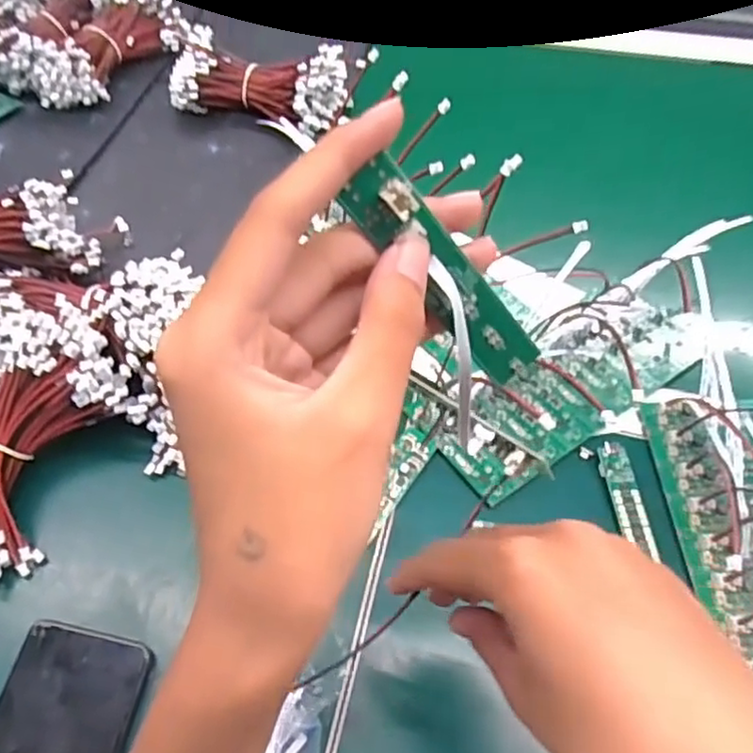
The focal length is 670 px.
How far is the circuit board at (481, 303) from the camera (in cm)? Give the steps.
Opposite edges: (358, 172), (515, 375)
Actual span ≈ 7.4 cm
Apparent span = sqrt((515 - 358)^2 + (375 - 172)^2) = 257 px
Distance from the camera = focal length * actual span / apparent span = 670 * 7.4 / 257 = 19.3 cm
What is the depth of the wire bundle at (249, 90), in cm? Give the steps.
Opposite edges: (169, 95), (348, 89)
Actual span ≈ 16.3 cm
Apparent span = sqrt((348 - 169)^2 + (95 - 89)^2) = 179 px
Distance from the camera = focal length * actual span / apparent span = 670 * 16.3 / 179 = 61.0 cm
